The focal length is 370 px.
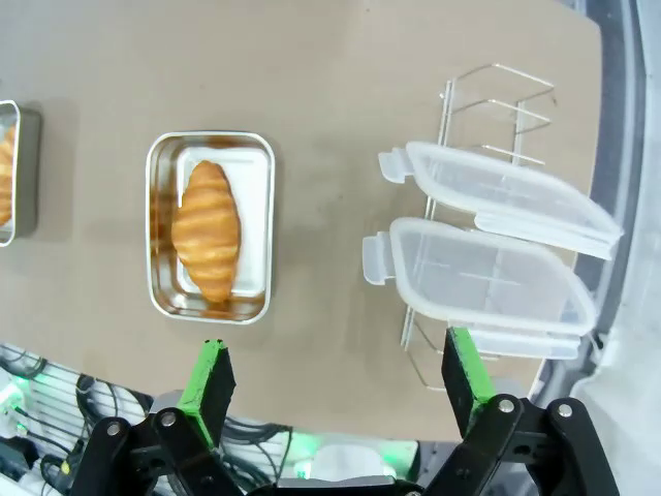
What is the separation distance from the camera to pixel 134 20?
0.342 metres

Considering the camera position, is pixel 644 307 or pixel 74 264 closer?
pixel 74 264

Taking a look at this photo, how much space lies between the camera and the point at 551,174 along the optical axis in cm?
37.8

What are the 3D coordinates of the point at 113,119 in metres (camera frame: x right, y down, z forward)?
(-0.254, -0.160, 0.369)

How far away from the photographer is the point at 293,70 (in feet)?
1.182

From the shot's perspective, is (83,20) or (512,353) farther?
(83,20)

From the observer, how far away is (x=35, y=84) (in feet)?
1.163

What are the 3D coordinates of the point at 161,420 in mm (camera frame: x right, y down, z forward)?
(-45, 44, 87)

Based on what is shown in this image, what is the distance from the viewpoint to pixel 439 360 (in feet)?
1.399

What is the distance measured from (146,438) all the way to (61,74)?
0.489 m

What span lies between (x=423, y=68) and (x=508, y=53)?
0.108m

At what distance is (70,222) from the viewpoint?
395 mm

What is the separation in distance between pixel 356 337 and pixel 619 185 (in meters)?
1.478

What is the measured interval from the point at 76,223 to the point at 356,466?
0.557 m

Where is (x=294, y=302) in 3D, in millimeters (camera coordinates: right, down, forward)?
(-39, 50, 412)

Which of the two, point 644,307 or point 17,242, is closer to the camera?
point 17,242

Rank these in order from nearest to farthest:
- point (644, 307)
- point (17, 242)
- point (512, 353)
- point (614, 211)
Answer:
point (512, 353), point (17, 242), point (644, 307), point (614, 211)

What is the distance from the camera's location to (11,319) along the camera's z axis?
42.6 cm

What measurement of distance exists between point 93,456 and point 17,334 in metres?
0.563

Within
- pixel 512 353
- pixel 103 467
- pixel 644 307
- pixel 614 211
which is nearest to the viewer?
pixel 103 467

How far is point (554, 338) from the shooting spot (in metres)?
0.237

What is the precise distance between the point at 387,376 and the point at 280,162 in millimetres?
274

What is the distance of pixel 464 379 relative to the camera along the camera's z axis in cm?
10.6
